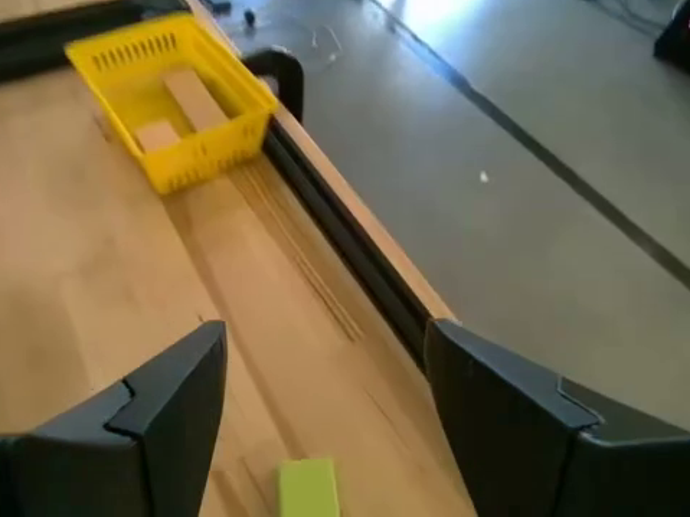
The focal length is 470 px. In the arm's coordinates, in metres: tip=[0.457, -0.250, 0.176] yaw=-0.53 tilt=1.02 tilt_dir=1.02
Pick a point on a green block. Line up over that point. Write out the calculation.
Green block: at (307, 486)
Spot straight below the gripper: (294, 491)
Error right in the picture ≈ 0.007 m
Error up in the picture ≈ 0.003 m
Picture right, in the arm's axes = (cos(yaw), sin(yaw)) = (cos(-0.53), sin(-0.53)) = (0.863, -0.506)
Picture up, in the arm's axes = (-sin(yaw), cos(yaw)) = (0.506, 0.863)
Move = error right × picture right + error up × picture up = 0.007 × (0.863, -0.506) + 0.003 × (0.506, 0.863) = (0.008, -0.001) m
Target = tip + move = (0.457, -0.250) + (0.008, -0.001) = (0.465, -0.251) m
Length of the move = √(0.008² + (-0.001)²) = 0.008 m
Lined up before moving (within 0.02 m)? 0.008 < 0.02, so yes
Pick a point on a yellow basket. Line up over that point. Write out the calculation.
Yellow basket: at (179, 100)
Spot straight below the gripper: (294, 491)
Error right in the picture ≈ -0.099 m
Error up in the picture ≈ 0.305 m
Picture right, in the arm's axes = (cos(yaw), sin(yaw)) = (cos(-0.53), sin(-0.53)) = (0.863, -0.506)
Picture up, in the arm's axes = (-sin(yaw), cos(yaw)) = (0.506, 0.863)
Move = error right × picture right + error up × picture up = -0.099 × (0.863, -0.506) + 0.305 × (0.506, 0.863) = (0.069, 0.313) m
Target = tip + move = (0.457, -0.250) + (0.069, 0.313) = (0.526, 0.063) m
Length of the move = √(0.069² + 0.313²) = 0.321 m
Lined up before moving (within 0.02 m)? 0.321 ≥ 0.02, so no
